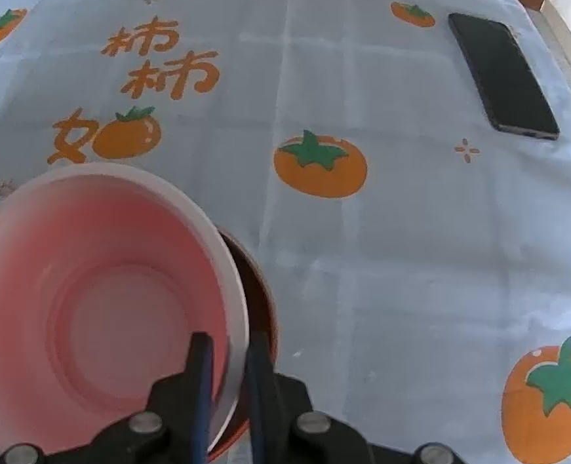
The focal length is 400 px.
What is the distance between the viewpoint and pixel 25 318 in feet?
0.47

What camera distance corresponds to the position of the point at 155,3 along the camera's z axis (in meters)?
0.38

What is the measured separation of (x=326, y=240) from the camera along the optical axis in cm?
24.8

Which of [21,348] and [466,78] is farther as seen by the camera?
[466,78]

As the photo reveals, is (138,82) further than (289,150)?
Yes

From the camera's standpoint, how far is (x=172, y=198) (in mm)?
128

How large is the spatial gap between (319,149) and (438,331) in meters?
0.15

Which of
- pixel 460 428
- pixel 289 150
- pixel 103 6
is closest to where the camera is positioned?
pixel 460 428

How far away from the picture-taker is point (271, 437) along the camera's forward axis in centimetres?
7.6

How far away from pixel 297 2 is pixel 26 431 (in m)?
0.42

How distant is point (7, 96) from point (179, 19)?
19.5cm

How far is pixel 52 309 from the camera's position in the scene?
0.15m

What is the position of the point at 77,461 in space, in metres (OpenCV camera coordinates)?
(-0.041, 0.048, 0.065)

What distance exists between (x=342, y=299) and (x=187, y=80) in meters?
0.22

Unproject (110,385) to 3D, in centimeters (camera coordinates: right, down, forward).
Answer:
(-7.4, 6.7, 15.3)

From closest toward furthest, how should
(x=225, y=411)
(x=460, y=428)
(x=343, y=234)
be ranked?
(x=225, y=411) → (x=460, y=428) → (x=343, y=234)

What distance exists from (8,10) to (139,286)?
1.794 ft

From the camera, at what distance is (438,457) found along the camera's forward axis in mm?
67

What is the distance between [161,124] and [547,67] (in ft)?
1.31

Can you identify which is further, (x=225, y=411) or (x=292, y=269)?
(x=292, y=269)

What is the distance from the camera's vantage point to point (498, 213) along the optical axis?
25.9cm

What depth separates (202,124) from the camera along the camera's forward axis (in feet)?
0.95

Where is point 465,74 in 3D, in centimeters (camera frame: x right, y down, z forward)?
(17.1, -14.4, 32.5)
